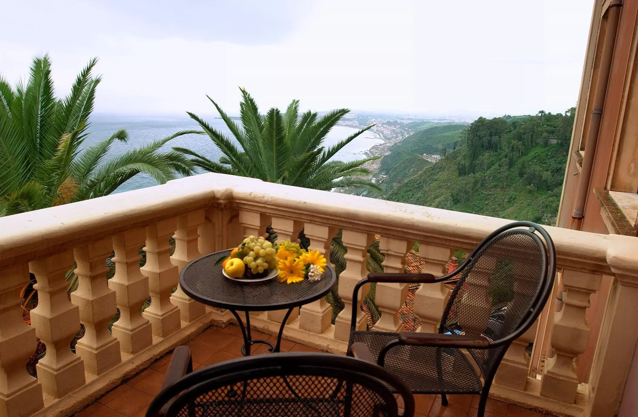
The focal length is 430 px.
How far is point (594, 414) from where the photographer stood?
185cm

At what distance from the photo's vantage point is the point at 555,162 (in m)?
12.7

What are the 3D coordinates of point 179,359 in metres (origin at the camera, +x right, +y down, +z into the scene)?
(-0.38, 0.41, 1.17)

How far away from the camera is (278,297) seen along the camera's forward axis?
166cm

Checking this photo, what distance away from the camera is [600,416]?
1.85m

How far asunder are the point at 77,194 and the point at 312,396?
7.35m

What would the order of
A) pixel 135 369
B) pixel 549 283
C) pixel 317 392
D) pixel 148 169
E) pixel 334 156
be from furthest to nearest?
pixel 334 156, pixel 148 169, pixel 135 369, pixel 549 283, pixel 317 392

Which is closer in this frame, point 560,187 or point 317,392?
point 317,392

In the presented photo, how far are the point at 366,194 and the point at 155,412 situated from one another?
10.6 metres

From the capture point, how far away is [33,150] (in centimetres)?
700

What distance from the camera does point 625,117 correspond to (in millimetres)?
4117

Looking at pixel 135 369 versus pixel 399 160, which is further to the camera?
pixel 399 160

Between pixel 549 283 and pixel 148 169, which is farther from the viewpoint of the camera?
pixel 148 169

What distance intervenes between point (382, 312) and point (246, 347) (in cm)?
75

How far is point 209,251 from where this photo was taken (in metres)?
2.62

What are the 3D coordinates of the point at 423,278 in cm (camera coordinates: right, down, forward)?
(45, 31, 186)

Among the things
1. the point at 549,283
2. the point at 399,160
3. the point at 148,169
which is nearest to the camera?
the point at 549,283

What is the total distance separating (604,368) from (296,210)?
1537 millimetres

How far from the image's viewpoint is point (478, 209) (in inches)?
603

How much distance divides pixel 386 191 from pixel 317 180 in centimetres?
473

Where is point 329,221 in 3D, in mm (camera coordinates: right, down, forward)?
(56, 66, 2201)

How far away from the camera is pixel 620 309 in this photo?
1702mm

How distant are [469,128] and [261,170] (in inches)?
430
